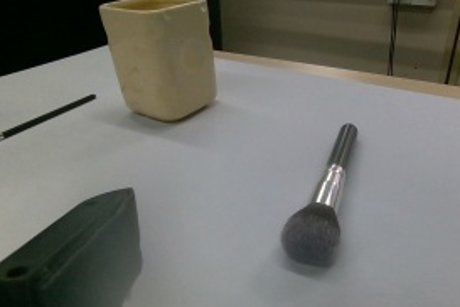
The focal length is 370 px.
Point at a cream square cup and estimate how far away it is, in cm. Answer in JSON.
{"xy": [159, 54], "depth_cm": 33.3}
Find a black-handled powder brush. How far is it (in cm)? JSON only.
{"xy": [324, 199], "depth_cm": 23.5}
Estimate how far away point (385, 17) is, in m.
1.383
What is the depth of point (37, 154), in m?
0.333
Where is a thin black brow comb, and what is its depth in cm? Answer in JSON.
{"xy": [14, 130], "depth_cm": 37.4}
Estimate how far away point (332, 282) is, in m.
0.203
